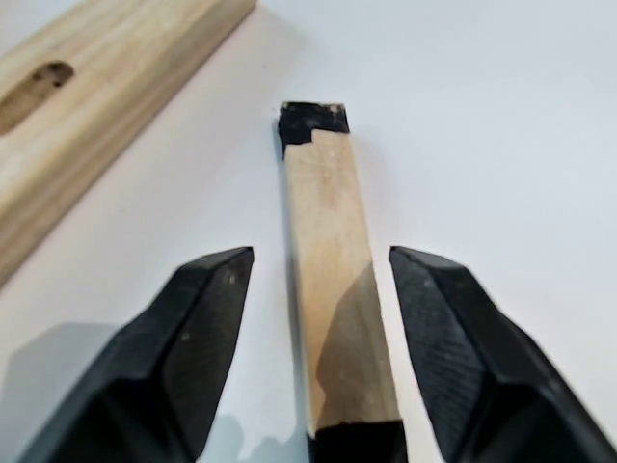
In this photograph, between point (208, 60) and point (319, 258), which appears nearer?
point (319, 258)

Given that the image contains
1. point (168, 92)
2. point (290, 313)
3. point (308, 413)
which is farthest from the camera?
point (168, 92)

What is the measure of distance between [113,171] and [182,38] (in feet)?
0.22

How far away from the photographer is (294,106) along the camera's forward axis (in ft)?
0.43

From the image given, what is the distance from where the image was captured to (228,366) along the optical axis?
7.9 cm

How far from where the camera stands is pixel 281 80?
6.06 inches

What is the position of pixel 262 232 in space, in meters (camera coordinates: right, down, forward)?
(-0.021, -0.005, 0.122)

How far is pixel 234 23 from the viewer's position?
0.16 meters

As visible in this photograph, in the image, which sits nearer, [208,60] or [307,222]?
[307,222]

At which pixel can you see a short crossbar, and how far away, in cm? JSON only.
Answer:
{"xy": [332, 281], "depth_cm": 9.8}

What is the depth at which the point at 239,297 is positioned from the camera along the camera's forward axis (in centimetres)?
8.7

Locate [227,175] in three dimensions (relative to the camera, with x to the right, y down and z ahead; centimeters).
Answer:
(-3.8, -3.1, 12.9)

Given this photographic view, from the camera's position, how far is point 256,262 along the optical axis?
0.385 ft

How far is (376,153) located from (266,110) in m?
0.06

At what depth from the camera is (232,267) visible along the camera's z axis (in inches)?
3.23

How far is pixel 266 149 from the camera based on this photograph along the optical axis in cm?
13.8

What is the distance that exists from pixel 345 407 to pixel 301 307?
0.108ft

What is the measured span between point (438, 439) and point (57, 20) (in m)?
0.20
